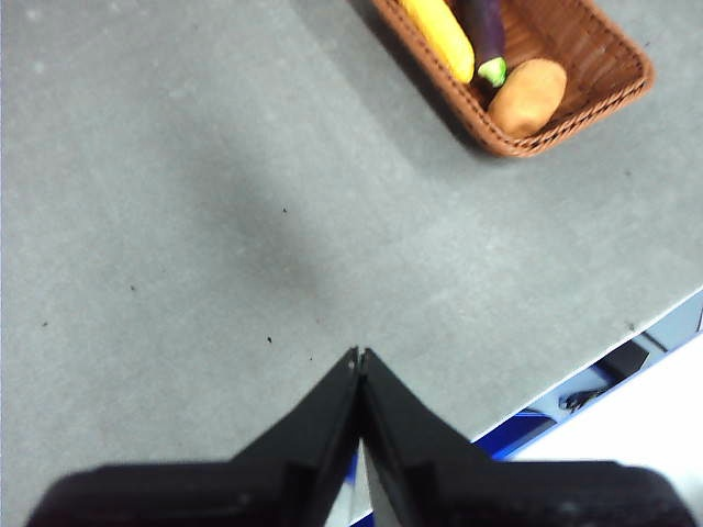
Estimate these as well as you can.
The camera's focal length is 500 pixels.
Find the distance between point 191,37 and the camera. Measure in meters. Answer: 0.524
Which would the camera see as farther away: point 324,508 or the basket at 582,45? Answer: basket at 582,45
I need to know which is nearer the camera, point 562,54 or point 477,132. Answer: point 477,132
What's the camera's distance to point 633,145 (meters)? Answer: 0.510
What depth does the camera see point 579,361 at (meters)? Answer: 0.425
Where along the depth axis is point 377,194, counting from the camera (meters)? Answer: 0.472
